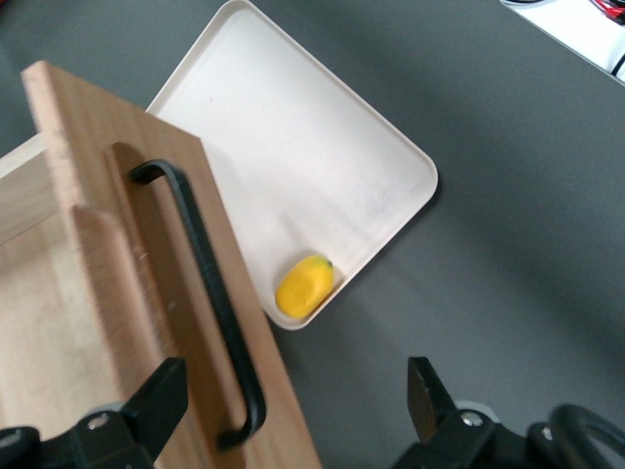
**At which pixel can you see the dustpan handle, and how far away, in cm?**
No dustpan handle in this image

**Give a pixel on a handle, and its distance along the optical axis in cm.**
(211,276), 19.9 centimeters

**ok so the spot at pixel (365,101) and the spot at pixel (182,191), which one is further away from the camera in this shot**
spot at pixel (365,101)

